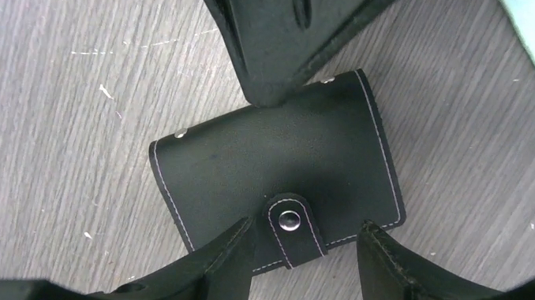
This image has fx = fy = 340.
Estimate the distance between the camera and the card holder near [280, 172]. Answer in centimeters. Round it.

Its depth is about 15 cm.

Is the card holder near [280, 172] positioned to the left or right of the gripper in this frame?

The card holder near [280, 172]? left.

